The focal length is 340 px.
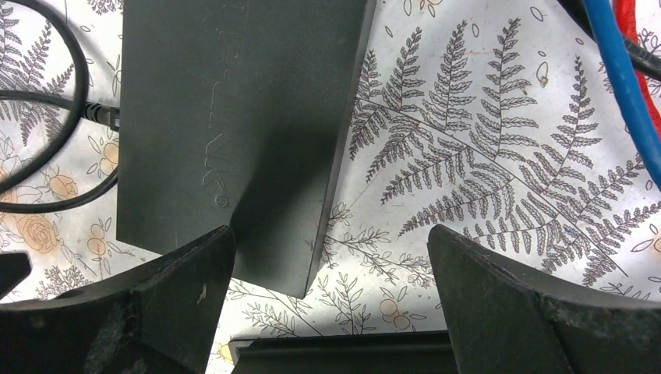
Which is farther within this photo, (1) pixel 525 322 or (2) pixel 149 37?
(2) pixel 149 37

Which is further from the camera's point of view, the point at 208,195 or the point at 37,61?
the point at 37,61

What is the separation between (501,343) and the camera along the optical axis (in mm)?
85

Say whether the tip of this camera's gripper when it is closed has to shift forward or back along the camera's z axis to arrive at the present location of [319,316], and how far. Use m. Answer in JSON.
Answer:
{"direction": "forward", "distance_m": 0.033}

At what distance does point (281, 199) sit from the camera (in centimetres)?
14.3

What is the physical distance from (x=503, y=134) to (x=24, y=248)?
287 millimetres

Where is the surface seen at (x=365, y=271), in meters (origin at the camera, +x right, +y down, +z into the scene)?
(0.016, 0.041, 0.170)

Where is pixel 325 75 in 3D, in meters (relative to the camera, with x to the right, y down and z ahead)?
(-0.003, -0.044, 0.128)

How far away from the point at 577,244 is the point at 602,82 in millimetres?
68

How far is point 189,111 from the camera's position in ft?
0.466

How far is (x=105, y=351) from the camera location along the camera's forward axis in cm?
6.5

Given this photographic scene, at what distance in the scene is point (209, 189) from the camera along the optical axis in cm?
14.9

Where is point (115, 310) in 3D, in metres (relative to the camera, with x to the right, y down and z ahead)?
(-0.044, 0.024, 0.068)

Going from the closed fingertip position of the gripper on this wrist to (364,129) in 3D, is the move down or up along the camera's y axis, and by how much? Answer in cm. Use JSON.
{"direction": "up", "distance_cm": 4.6}

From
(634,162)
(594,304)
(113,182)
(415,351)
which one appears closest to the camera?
(594,304)

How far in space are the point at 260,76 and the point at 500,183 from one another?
111 millimetres

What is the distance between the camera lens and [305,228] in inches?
5.66

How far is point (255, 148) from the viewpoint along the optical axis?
14.0cm

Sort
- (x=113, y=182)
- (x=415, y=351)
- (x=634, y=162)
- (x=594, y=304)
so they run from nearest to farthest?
(x=594, y=304)
(x=634, y=162)
(x=415, y=351)
(x=113, y=182)

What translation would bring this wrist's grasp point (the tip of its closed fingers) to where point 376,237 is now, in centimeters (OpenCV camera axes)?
(2.2, 0.4, 1.6)

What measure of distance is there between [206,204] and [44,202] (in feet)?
0.422

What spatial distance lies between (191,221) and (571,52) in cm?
17.5

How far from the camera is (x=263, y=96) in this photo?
0.441 feet

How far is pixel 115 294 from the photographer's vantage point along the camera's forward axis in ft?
0.239

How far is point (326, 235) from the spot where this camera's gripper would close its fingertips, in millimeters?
22

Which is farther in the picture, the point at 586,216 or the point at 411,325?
the point at 411,325

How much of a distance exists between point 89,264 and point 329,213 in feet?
0.521
